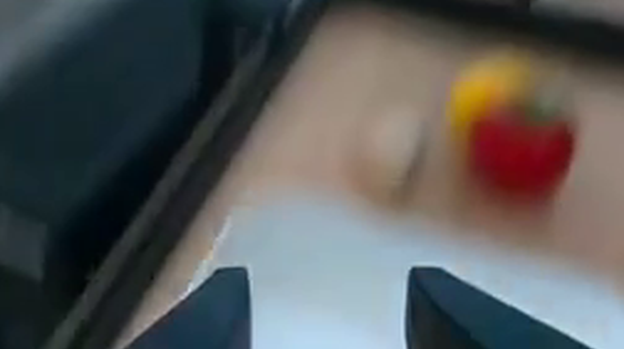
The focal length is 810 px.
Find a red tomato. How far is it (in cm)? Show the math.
Location: (518, 147)
Edges: (468, 149), (571, 163)
Span in pixels = √((571 - 468)² + (163 - 149)²) = 104 px
Actual span ≈ 6.4 cm
Depth = focal length · actual span / span in pixels = 810 · 6.4 / 104 = 49.8 cm
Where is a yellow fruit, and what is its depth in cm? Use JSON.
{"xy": [496, 82], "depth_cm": 52.3}
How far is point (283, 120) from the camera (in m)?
0.572
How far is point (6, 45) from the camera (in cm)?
206.7
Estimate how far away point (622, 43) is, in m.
0.638
